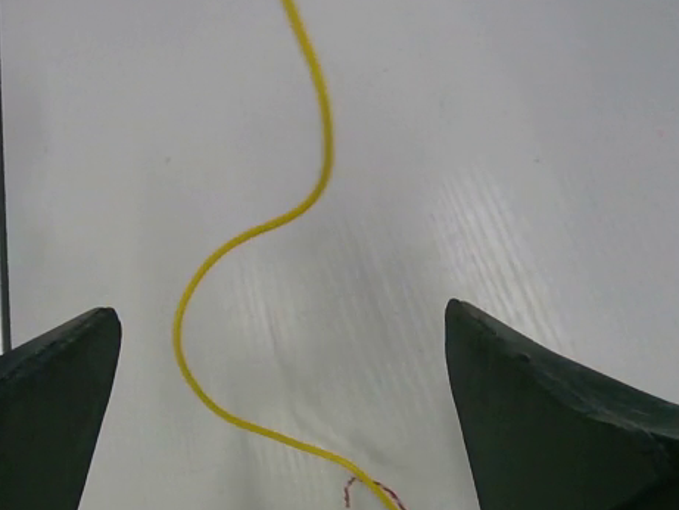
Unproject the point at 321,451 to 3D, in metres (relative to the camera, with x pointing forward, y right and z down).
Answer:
(0.248, -0.008, 0.083)

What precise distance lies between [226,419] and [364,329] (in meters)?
0.075

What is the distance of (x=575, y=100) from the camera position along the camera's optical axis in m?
0.269

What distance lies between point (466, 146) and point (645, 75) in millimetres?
83

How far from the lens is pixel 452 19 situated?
0.298 m

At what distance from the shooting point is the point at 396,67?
11.73 inches

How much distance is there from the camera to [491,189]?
0.266 meters

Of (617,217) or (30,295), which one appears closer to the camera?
(617,217)

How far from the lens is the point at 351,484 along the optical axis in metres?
0.242

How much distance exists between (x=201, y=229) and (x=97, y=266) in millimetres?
62

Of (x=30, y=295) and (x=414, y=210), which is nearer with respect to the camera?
(x=414, y=210)

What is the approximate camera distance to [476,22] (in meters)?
0.294

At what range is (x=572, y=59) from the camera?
276mm

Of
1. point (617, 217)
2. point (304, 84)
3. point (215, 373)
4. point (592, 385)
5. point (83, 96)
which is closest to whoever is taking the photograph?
point (592, 385)

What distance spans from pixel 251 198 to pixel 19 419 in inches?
8.29

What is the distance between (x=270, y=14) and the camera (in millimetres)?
329

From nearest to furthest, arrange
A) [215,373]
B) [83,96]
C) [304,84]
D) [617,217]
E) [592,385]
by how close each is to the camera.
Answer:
[592,385] → [617,217] → [215,373] → [304,84] → [83,96]

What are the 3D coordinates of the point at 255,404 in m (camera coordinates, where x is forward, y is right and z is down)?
(0.262, -0.038, 0.067)

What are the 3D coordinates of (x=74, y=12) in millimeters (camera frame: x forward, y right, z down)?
(372, -177, -162)

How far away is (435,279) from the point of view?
260mm

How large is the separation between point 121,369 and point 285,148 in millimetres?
139

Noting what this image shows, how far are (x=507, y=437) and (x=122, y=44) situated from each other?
1.108 ft

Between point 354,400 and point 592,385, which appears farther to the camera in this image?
point 354,400
